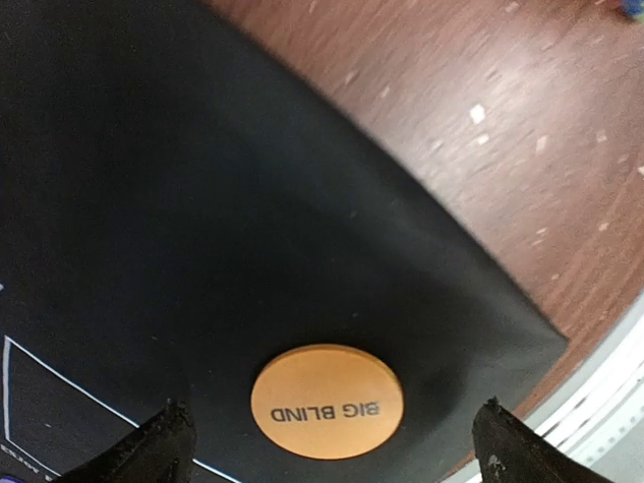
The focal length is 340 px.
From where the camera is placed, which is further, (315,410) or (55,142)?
(315,410)

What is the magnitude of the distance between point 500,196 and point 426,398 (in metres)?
0.07

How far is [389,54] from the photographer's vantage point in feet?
0.24

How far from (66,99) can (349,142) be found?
0.07 meters

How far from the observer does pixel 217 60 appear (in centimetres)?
6.5

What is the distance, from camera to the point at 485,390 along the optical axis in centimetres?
10.0

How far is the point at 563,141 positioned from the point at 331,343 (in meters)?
0.09

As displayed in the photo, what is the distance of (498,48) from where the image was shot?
0.239ft

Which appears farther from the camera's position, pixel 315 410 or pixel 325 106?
pixel 315 410

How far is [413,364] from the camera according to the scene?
0.10 meters

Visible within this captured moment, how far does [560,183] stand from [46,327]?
0.17 meters

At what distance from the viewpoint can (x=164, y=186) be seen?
0.07 m

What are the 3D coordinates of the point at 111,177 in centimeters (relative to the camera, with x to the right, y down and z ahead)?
(-5.1, -1.6, 7.2)

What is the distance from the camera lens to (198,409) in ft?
0.32

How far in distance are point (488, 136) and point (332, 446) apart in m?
0.11

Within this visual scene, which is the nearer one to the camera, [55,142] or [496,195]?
[55,142]

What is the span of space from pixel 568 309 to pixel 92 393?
0.18 metres

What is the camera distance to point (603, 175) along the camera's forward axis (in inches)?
3.46

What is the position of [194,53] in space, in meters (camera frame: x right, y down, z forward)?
(-0.028, -0.041, 0.064)

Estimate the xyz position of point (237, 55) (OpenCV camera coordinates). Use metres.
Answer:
(-0.018, -0.040, 0.066)

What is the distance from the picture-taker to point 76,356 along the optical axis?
0.09m
